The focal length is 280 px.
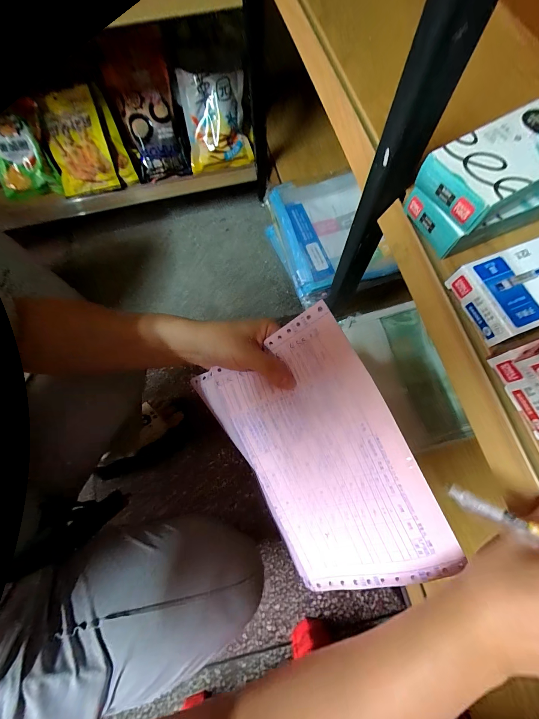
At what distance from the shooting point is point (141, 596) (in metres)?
0.344

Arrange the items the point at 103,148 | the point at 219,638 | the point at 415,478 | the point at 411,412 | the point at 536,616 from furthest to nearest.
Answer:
1. the point at 103,148
2. the point at 411,412
3. the point at 219,638
4. the point at 415,478
5. the point at 536,616

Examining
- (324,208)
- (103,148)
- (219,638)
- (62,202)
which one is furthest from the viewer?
(62,202)

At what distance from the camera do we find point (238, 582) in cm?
36.9

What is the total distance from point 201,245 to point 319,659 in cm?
93.0

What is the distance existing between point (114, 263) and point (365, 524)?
100.0 cm

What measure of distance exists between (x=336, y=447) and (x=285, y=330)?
11.4cm

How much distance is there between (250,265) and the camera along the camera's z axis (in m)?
0.863

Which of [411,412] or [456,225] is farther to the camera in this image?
[411,412]

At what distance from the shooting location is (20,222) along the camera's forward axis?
0.817 meters

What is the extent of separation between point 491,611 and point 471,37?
1.180ft

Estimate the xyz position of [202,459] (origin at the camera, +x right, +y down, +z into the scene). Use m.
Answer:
(-0.162, 0.242, 0.691)

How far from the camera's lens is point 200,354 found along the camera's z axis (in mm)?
283

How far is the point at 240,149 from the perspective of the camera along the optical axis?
743 mm

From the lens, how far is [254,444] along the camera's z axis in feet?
0.905

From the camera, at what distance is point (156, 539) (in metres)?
0.394

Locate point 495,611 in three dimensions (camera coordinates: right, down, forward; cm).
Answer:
(13.6, 15.2, 17.2)

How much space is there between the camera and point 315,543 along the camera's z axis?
0.269 metres

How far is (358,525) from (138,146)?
3.124 feet

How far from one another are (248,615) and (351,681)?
9.55 inches

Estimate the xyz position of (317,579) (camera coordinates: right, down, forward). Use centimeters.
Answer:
(4.6, 21.0, 27.1)

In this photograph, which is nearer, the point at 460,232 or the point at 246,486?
the point at 460,232

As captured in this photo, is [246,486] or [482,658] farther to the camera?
[246,486]
